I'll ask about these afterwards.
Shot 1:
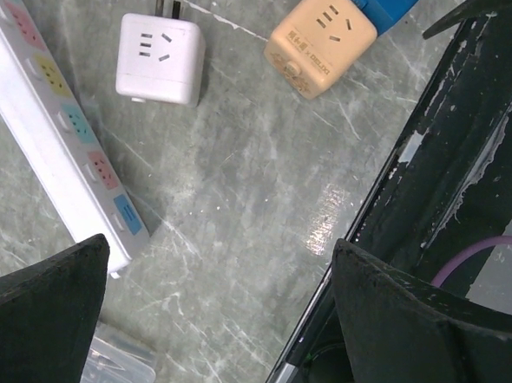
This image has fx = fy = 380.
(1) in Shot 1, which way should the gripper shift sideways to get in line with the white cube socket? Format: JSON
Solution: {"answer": "left"}
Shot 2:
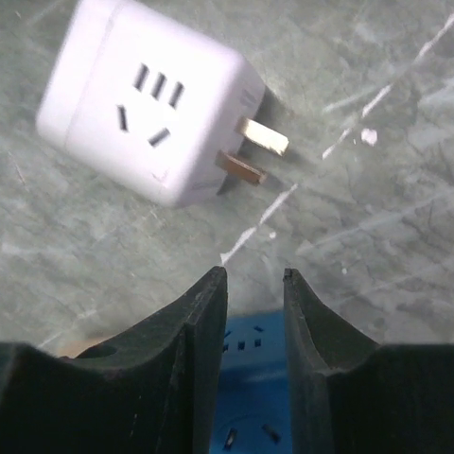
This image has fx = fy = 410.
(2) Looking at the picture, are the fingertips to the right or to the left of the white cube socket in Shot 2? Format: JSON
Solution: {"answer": "right"}
